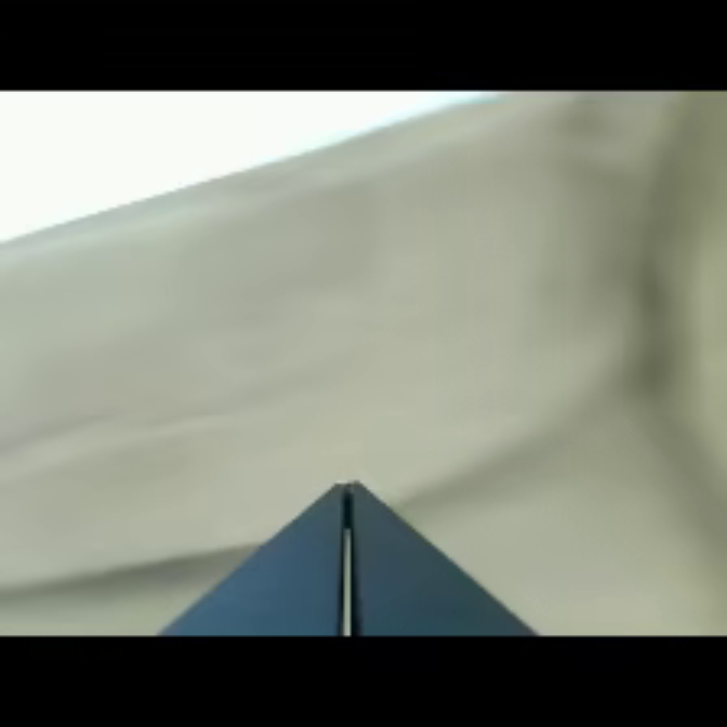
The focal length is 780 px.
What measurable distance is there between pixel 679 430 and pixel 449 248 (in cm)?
12.7

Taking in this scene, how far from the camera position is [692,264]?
13.56 inches

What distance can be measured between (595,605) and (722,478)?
0.077m

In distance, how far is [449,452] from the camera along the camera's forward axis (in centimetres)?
33.9

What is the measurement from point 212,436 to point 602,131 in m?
0.223

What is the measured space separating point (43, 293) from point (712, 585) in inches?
12.58

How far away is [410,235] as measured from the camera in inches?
13.82

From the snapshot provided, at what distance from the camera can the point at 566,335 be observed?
343mm

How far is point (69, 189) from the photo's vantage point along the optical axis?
0.360m

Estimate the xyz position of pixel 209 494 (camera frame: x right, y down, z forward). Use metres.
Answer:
(-0.057, 0.052, 0.342)

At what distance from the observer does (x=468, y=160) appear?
35.4 cm

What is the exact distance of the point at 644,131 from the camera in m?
0.352

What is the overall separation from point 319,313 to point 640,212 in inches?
5.92

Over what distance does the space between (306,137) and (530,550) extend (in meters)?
0.209

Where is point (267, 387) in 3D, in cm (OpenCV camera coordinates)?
(-3.1, 0.5, 34.5)

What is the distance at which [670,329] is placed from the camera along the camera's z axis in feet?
1.121

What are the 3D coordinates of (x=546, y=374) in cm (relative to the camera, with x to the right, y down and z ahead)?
(9.1, -0.1, 34.1)

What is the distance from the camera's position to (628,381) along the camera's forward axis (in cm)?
34.0
